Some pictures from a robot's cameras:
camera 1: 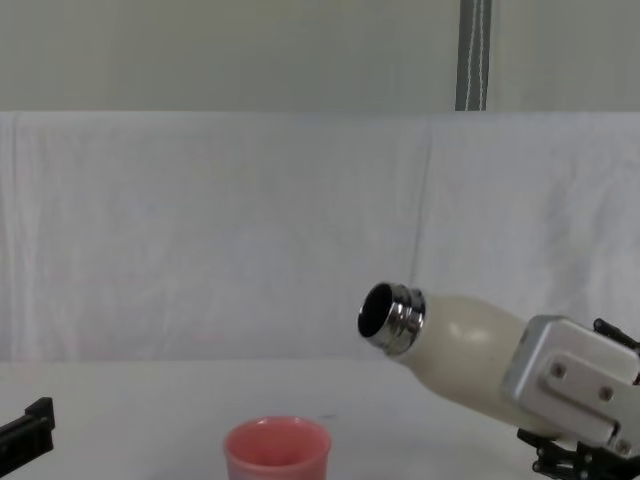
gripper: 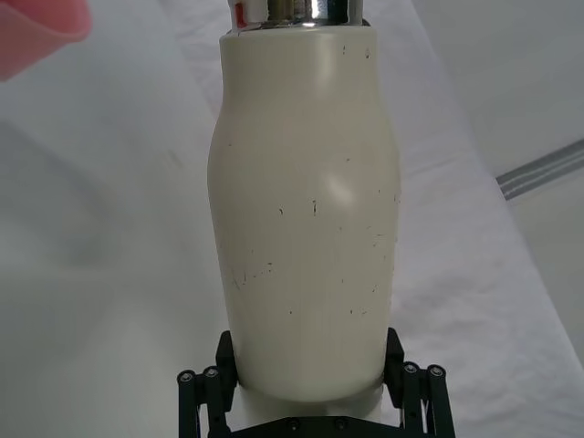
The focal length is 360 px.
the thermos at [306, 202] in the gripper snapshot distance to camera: 4.1 in.
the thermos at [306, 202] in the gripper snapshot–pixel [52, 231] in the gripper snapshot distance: 6.2 in.
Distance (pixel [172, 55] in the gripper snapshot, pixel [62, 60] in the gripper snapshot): 8.8 in.
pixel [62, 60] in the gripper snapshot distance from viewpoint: 10.2 in.
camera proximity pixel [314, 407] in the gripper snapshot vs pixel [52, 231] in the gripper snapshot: Pixel [314, 407] in the gripper snapshot.
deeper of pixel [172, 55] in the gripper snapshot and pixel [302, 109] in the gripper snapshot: Pixel [172, 55] in the gripper snapshot.
